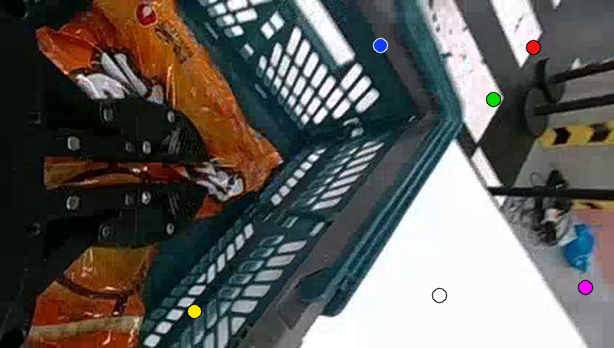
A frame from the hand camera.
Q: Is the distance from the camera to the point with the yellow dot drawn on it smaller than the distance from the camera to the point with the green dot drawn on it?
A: yes
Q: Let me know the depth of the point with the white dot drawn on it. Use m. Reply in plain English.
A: Estimated at 0.40 m.
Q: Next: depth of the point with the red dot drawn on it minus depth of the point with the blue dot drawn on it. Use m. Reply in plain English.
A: That's about 1.95 m.
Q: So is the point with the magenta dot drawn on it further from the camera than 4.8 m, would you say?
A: no
